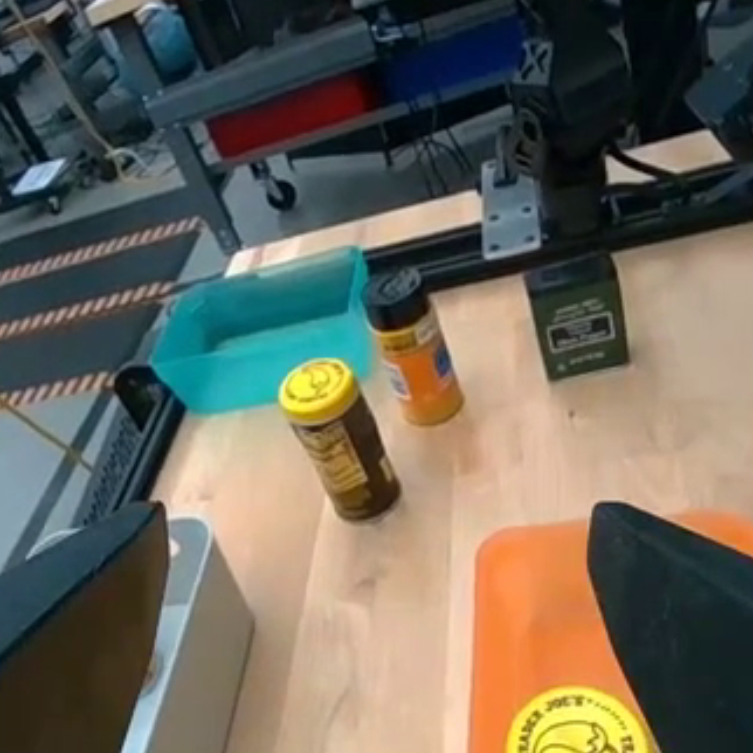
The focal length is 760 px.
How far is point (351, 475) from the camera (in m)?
0.49
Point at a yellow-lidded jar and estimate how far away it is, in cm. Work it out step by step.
Position in the image: (323, 405)
Edge pixels: (310, 455), (375, 422)
Span in the image = sqrt((375 - 310)^2 + (455 - 422)^2) = 73 px
Actual span: about 4.5 cm
Distance = focal length * actual span / span in the image = 760 * 4.5 / 73 = 46.8 cm
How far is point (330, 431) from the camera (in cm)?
46.5
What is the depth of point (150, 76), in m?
2.26
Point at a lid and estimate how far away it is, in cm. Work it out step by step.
Position in the image: (396, 302)
Edge pixels: (364, 308), (426, 292)
Span in the image = sqrt((426 - 364)^2 + (308 - 292)^2) = 64 px
Actual span: about 4.2 cm
Distance = focal length * actual span / span in the image = 760 * 4.2 / 64 = 49.9 cm
